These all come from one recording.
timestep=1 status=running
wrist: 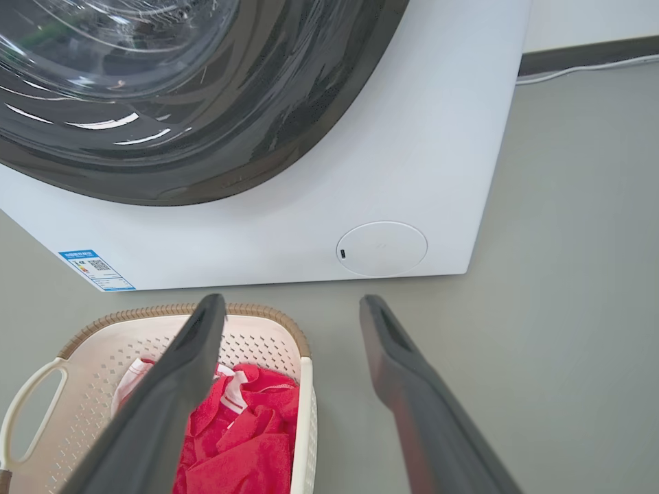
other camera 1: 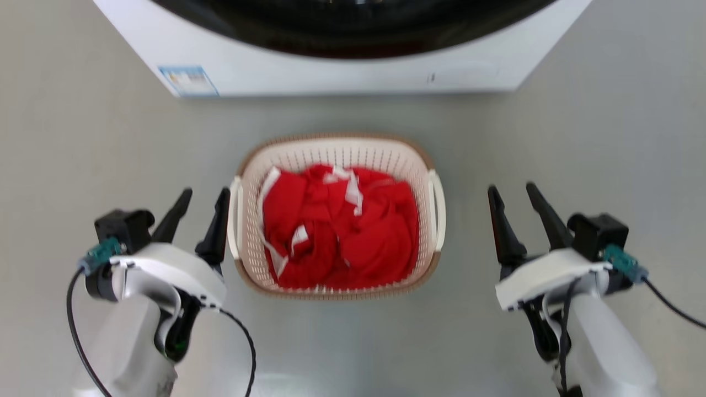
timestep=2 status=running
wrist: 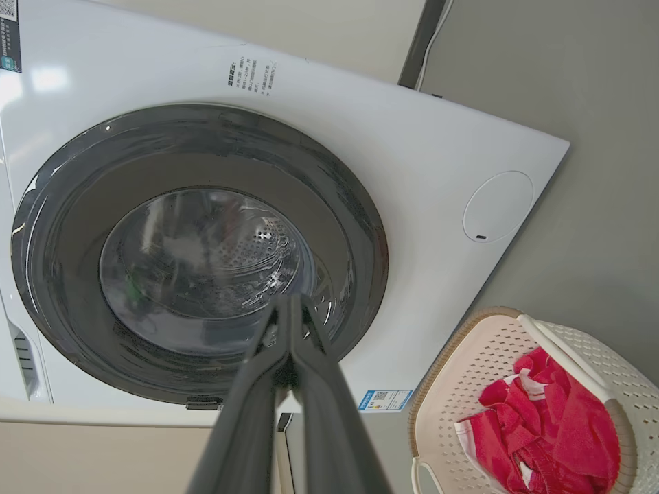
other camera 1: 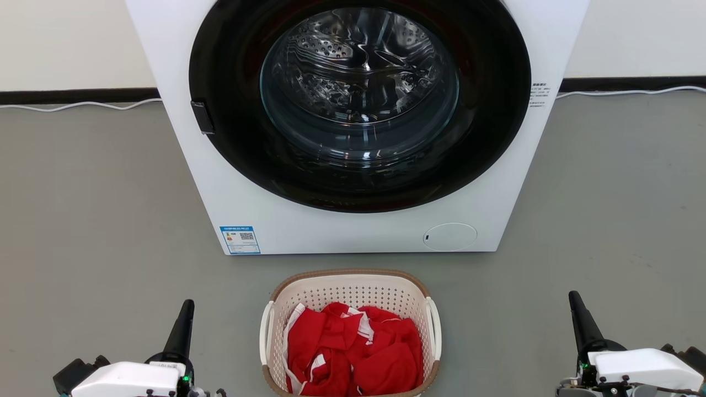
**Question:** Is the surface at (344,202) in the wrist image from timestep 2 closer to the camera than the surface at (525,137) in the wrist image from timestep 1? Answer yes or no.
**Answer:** yes

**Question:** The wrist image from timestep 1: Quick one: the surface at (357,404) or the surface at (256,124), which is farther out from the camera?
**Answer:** the surface at (357,404)

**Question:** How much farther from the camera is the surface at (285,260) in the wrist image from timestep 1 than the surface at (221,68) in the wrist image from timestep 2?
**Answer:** 4.6 inches

